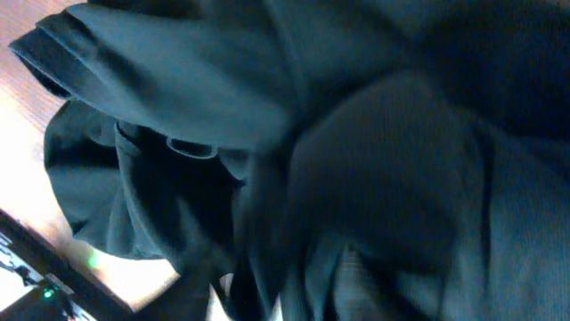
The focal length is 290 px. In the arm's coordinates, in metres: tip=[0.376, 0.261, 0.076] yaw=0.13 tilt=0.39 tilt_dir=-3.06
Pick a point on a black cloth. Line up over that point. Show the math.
Black cloth: pixel (375, 203)
Going straight down, the gripper lands at: (300, 233)
Offset right in the picture: about 0.025 m
Offset up in the picture: about 0.012 m
Picture right, in the arm's axes = (cos(yaw), sin(yaw)) = (cos(0.13), sin(0.13)) = (0.992, 0.130)
Picture up, in the arm's axes = (-sin(yaw), cos(yaw)) = (-0.130, 0.992)
Move = offset right * picture right + offset up * picture up = 0.025 * (0.992, 0.130) + 0.012 * (-0.130, 0.992) = (0.023, 0.015) m
New position = tip + move = (0.376, 0.261) + (0.023, 0.015) = (0.399, 0.276) m
Length of the move = sqrt(0.023^2 + 0.015^2) = 0.027 m
Lined up before moving (within 0.02 m)? 0.027 >= 0.02, so no
